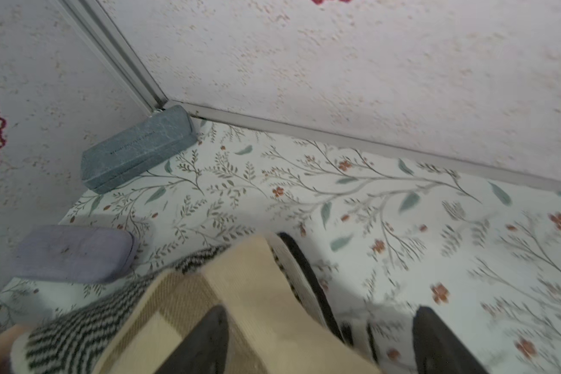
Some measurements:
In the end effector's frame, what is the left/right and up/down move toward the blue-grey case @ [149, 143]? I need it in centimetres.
Left: 26.4 cm, down: 8.3 cm.
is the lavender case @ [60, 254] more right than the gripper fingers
No.
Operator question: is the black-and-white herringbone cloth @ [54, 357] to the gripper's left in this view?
Yes.
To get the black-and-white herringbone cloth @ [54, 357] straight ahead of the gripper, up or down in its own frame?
Down.
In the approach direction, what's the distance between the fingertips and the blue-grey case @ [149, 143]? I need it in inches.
13.2 in.
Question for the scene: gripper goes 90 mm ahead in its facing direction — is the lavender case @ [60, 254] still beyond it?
Yes.
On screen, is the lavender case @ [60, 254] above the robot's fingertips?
Yes.
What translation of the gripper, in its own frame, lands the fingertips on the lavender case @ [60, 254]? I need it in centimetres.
Left: 31.1 cm, down: 15.6 cm, forward: 19.3 cm.
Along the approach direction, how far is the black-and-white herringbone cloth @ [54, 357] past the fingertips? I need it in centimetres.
8.2 cm.
